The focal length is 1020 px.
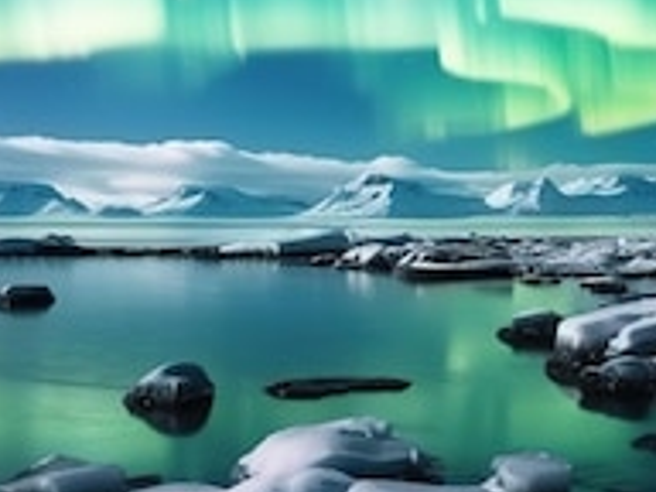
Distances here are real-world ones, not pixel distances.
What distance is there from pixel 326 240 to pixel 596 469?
62829mm

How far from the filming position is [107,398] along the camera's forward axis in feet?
68.5

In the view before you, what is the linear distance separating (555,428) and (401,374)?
7.02 m

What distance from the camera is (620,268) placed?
52536mm

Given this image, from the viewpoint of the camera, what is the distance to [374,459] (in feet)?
38.2

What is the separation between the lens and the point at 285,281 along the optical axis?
2154 inches

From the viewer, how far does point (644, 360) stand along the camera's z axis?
768 inches

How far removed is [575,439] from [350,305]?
2527 cm

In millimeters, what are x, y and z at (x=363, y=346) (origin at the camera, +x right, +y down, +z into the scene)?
(1055, 2865, 28418)

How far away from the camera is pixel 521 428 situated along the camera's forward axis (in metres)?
16.4

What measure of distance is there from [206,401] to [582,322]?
28.4ft

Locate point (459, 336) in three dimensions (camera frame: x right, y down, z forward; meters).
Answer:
(3.88, 2.69, 29.52)

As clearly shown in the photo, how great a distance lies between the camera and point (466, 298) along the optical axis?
4244 cm

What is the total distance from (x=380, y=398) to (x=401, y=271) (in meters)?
39.0

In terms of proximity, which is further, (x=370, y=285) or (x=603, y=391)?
(x=370, y=285)

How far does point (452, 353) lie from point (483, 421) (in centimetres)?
890

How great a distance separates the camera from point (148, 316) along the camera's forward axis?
125ft

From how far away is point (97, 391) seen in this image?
855 inches

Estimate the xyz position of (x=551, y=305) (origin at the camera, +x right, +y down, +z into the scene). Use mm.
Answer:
(8580, 2344, 38505)
